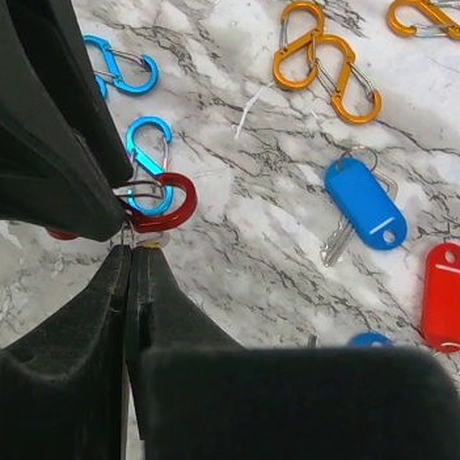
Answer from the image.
If the image were spun half a turn in its own plane, would the red-tagged key located at (x=448, y=278) lie to the right or left of the silver key located at (x=334, y=245)?
Left.
Taking the top-left corner as the origin, which would have the minimum y pixel coordinate, the red-tagged key located at (x=448, y=278) or the blue-tagged key located at (x=355, y=190)?
The blue-tagged key.
If you stood where the camera is, facing the same way, which way, left or right, would you turn your head to look straight at the blue-tagged key located at (x=355, y=190)?
Right.
To slide the red-tagged key located at (x=448, y=278) away from the centre of the photo, which side of it should you push on, right or left?
Left.
Pushed sideways the long way to the frame's border, which border does the blue-tagged key located at (x=355, y=190) hit, left or right?
Left.
